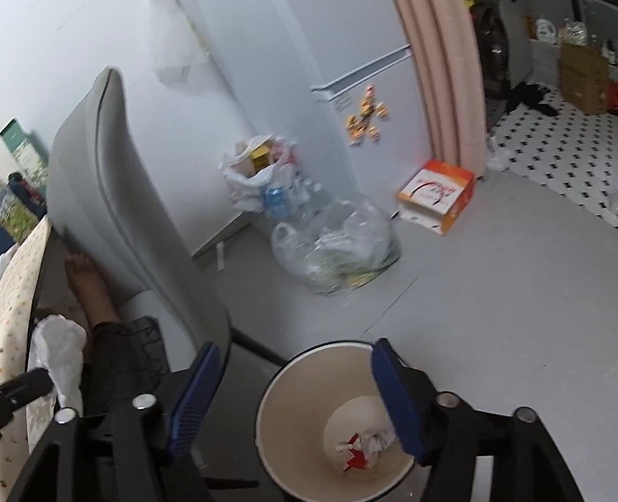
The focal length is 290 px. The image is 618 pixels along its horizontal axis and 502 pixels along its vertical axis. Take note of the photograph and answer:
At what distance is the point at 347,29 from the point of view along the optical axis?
61.8 cm

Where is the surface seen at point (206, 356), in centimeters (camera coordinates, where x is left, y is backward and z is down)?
(3.7, -9.5, 3.8)

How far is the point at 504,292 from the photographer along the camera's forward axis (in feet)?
2.411

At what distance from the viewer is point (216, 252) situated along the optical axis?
1.314 m

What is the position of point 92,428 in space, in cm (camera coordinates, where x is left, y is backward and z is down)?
(6.4, -5.6, 5.2)

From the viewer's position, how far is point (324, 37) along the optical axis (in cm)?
59.3

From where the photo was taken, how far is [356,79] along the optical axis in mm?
709

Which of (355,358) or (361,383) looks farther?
(361,383)

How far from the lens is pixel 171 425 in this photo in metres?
0.062

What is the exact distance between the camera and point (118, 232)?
304mm

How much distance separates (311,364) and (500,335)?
0.590m

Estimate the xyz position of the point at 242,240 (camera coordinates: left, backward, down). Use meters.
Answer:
(0.303, -1.318, -0.050)

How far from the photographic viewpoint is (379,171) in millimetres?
915

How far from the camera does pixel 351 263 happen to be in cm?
85.6

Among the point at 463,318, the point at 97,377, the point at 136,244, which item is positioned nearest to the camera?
the point at 136,244

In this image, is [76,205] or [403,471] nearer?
[403,471]

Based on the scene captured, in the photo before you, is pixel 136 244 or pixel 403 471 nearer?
pixel 403 471

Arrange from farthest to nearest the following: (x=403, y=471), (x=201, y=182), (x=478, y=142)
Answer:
1. (x=201, y=182)
2. (x=478, y=142)
3. (x=403, y=471)

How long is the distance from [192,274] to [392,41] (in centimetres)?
88.2

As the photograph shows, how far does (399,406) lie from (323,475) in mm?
465

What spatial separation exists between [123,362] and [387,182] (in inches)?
36.18

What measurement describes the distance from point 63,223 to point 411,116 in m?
1.098

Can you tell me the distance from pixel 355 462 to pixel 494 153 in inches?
53.48
